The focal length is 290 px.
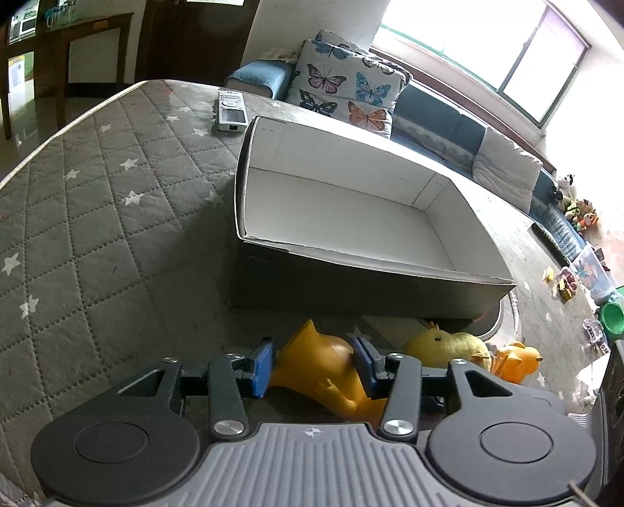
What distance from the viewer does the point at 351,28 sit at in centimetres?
132.0

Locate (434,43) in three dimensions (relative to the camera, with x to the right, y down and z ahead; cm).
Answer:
(105.8, -203.5, 177.7)

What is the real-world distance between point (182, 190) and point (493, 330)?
0.39 metres

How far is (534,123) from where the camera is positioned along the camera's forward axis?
6.763 ft

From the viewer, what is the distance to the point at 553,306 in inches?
16.06

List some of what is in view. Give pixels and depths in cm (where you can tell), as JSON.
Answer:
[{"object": "dark blue sofa", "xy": [449, 117], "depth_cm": 158.5}, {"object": "wide window", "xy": [507, 51]}, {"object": "pale plain cushion", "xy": [507, 168], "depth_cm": 164.5}, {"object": "grey quilted mattress", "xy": [116, 218], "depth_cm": 22.3}]

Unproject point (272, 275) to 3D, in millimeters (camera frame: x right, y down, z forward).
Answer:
(-27, 1, 182)

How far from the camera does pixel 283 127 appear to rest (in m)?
0.28

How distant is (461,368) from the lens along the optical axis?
0.283 ft

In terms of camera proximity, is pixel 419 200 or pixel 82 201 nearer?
pixel 82 201

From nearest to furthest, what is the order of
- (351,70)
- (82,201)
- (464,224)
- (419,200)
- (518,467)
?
(518,467) < (82,201) < (464,224) < (419,200) < (351,70)

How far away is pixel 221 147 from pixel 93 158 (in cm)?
17.3

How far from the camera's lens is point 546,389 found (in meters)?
0.27

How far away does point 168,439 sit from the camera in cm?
5.2

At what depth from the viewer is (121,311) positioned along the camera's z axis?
177 millimetres

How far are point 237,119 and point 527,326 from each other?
52.4cm

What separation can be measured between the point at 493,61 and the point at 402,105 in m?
1.46

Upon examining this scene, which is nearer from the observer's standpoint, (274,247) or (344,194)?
(274,247)
